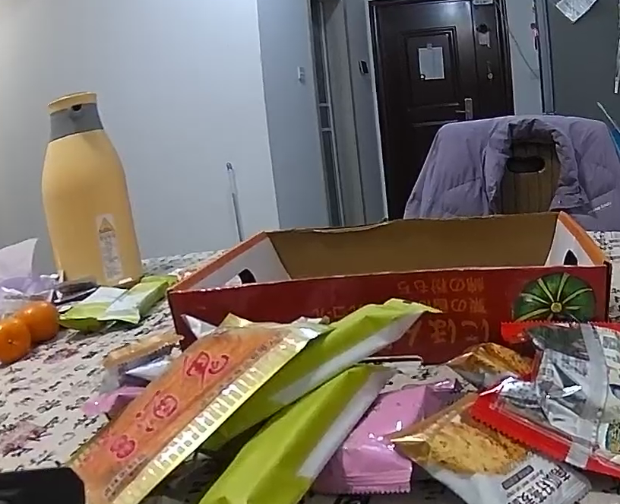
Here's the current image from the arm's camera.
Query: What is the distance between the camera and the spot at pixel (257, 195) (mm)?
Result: Somewhere near 3135 mm.
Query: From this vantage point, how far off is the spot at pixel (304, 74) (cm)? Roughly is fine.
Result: It's 358 cm away.
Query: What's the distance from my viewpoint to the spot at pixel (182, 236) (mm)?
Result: Estimated at 3338 mm.
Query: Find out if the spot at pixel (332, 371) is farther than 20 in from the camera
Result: No
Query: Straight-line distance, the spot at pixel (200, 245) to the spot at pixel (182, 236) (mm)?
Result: 133 mm or so.
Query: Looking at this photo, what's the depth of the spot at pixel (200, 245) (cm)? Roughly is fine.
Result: 331 cm.
